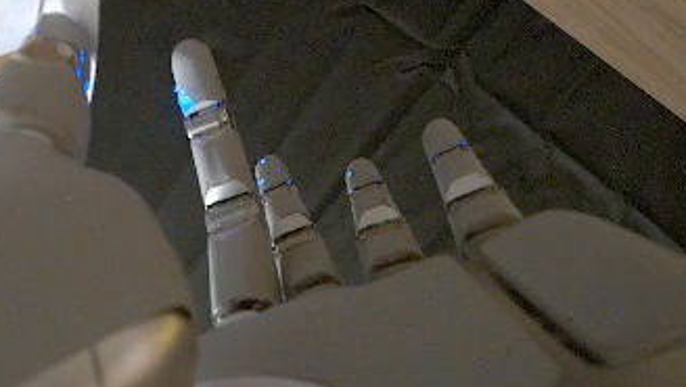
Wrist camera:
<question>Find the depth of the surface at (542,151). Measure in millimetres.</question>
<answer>About 523 millimetres</answer>
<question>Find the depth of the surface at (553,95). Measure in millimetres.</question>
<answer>About 522 millimetres</answer>
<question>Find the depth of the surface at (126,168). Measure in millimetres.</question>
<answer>About 583 millimetres</answer>
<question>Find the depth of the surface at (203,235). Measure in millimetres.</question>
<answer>About 569 millimetres</answer>
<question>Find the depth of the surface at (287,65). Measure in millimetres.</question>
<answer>About 555 millimetres</answer>
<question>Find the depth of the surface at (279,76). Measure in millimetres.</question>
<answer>About 556 millimetres</answer>
